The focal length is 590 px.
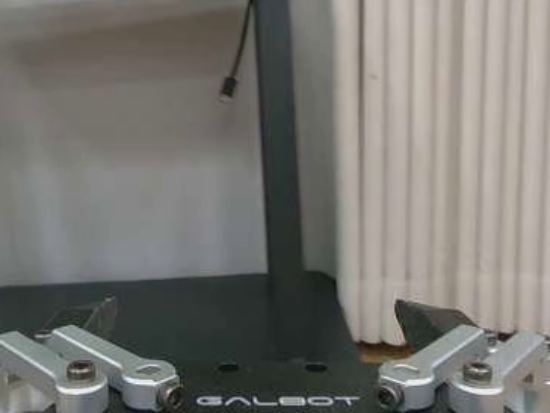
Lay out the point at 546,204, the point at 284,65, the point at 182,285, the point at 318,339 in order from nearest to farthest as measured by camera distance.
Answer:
the point at 284,65 → the point at 318,339 → the point at 546,204 → the point at 182,285

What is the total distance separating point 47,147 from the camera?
98.1cm

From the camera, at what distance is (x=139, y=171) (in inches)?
39.39

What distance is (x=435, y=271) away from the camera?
0.90 metres

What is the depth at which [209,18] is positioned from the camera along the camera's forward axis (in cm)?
93.2

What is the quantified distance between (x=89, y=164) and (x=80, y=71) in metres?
0.16

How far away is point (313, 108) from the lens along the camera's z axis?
0.96 metres

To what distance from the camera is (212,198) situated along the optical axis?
1020 mm

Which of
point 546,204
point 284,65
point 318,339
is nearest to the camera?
point 284,65

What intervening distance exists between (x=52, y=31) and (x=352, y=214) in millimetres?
560

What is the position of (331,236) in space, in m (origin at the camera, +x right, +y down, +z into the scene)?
(0.093, 0.050, 1.013)

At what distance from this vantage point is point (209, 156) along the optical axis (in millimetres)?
998

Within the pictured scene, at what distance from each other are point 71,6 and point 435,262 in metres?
0.69

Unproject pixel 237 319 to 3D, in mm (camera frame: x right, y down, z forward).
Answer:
(-55, 164, 871)

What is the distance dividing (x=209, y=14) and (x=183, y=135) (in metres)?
0.20

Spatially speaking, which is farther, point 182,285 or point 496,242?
point 182,285

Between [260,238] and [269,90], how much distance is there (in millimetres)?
388

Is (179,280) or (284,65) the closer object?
(284,65)

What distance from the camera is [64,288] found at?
98.0 cm

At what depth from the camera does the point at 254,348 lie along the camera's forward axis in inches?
31.14

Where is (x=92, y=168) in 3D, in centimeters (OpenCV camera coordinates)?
(-31.3, -6.5, 99.5)

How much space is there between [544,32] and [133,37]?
0.60m

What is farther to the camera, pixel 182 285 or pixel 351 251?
pixel 182 285
